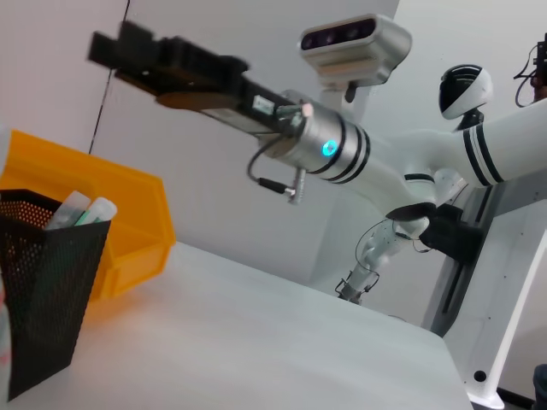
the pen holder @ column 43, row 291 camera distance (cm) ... 31
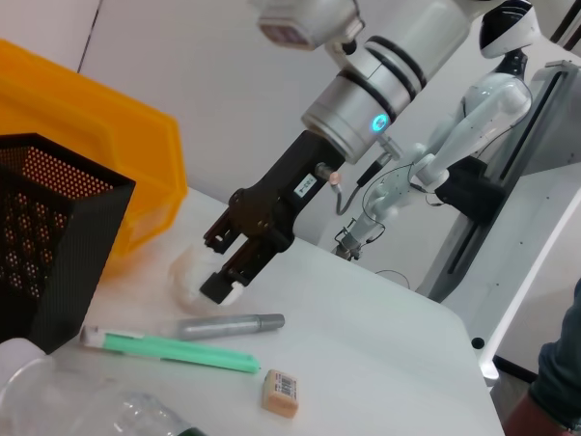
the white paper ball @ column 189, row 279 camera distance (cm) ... 47
